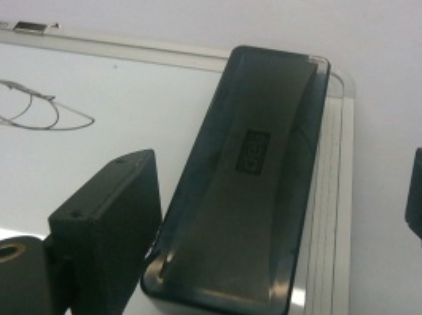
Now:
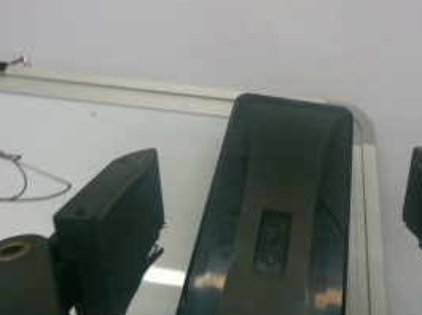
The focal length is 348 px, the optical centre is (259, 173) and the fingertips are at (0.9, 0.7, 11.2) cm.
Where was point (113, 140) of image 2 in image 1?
[129, 88]
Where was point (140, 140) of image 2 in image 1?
[152, 89]
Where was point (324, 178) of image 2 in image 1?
[299, 110]
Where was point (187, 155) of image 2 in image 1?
[189, 102]
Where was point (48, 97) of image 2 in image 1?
[78, 53]
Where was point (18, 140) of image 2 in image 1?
[53, 85]
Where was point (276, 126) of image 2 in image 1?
[263, 71]
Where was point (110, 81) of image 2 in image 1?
[130, 41]
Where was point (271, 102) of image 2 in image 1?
[261, 53]
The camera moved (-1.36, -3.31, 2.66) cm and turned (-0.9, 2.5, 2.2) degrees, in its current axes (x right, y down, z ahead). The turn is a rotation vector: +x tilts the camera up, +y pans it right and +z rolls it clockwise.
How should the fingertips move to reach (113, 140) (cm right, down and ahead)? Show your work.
Same point in image 1: (129, 88)
Lens distortion: small
Without the rotation = (129, 88) rotated by (0.9, -2.5, -2.2) degrees = (107, 86)
Parallax in y = 86 − 140 = -54 px
Pixels from centre = 86 − 173 = -87 px
Depth = (focal length × move down − pixels from centre × move ahead) ÷ parallax = (348 × (-3.31) − (-87) × 2.66) ÷ (-54) = (-1151.88 − (-231.42)) ÷ (-54) = -920.46 ÷ (-54) = 17.0 cm
Right of the camera = (x − centre x) × depth ÷ focal length = (113 − 259) × 17.0 ÷ 348 = -7.1 cm
Down from the camera = (y − centre y) × depth ÷ focal length = (140 − 173) × 17.0 ÷ 348 = -1.6 cm
From the fingertips = (right, down, depth) − fingertips = (-7.1, -1.6, 17.0) − (0.9, 0.7, 11.2) = (-8.0, -2.3, 5.8) cm
If I closed now, would that point be between the fingertips? no
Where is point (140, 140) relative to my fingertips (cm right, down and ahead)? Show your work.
Same point in image 1: (152, 89)
Lens distortion: small
Without the rotation = (152, 89) rotated by (0.9, -2.5, -2.2) degrees = (131, 86)
Parallax in y = 86 − 140 = -54 px
Pixels from centre = 86 − 173 = -87 px
Depth = (focal length × move down − pixels from centre × move ahead) ÷ parallax = (348 × (-3.31) − (-87) × 2.66) ÷ (-54) = (-1151.88 − (-231.42)) ÷ (-54) = -920.46 ÷ (-54) = 17.0 cm
Right of the camera = (x − centre x) × depth ÷ focal length = (140 − 259) × 17.0 ÷ 348 = -5.8 cm
Down from the camera = (y − centre y) × depth ÷ focal length = (140 − 173) × 17.0 ÷ 348 = -1.6 cm
From the fingertips = (right, down, depth) − fingertips = (-5.8, -1.6, 17.0) − (0.9, 0.7, 11.2) = (-6.7, -2.3, 5.8) cm
If I closed now, would that point be between the fingertips? no
